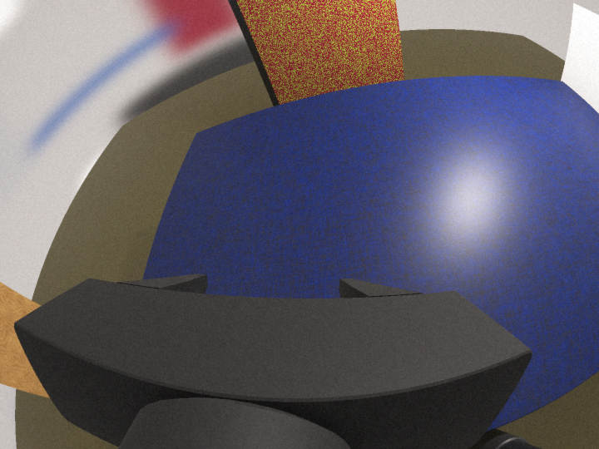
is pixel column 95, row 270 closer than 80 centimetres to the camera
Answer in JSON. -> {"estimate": false}
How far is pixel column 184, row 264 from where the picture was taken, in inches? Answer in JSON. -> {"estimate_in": 22.6}
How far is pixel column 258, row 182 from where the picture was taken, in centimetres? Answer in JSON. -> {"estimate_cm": 66.0}
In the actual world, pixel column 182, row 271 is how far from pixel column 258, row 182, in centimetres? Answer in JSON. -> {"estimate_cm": 30.6}
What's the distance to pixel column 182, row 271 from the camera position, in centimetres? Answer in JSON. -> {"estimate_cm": 56.3}
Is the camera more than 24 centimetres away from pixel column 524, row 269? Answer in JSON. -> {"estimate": true}
